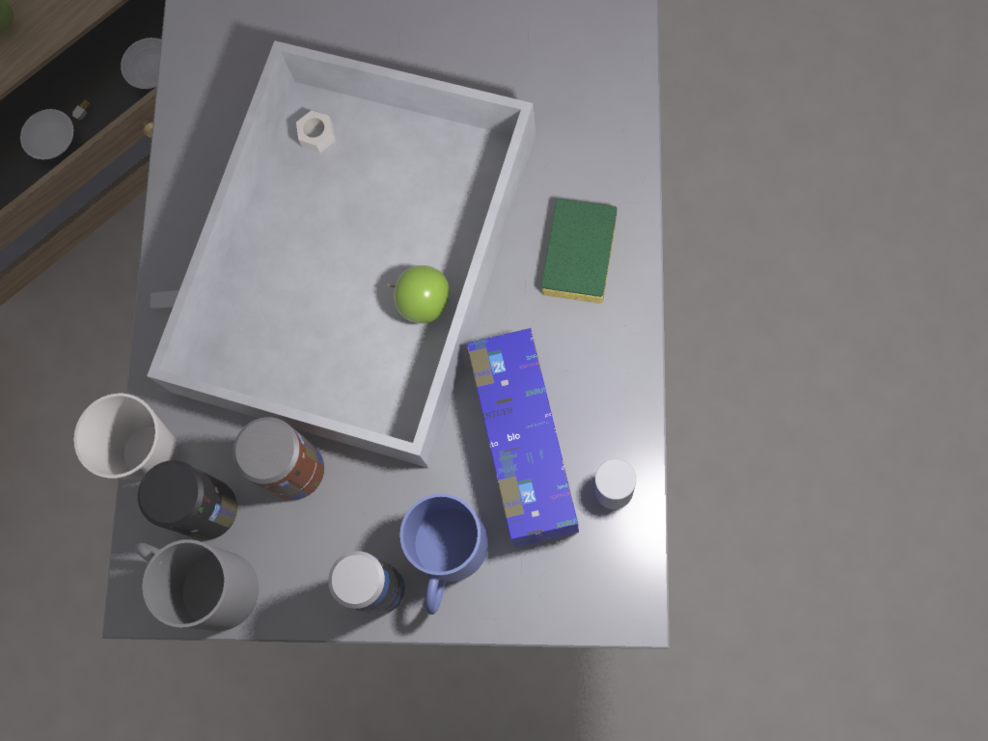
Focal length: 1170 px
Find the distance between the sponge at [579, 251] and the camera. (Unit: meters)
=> About 1.26 m.
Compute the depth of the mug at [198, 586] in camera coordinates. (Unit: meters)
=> Close to 1.23 m.
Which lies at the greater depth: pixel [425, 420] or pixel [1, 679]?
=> That's pixel [1, 679].
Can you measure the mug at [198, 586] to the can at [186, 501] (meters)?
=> Roughly 0.14 m in a straight line.
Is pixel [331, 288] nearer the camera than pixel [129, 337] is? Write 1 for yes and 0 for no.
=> 1
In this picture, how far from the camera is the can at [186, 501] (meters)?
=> 1.13 m.
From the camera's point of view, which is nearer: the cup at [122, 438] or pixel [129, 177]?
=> the cup at [122, 438]
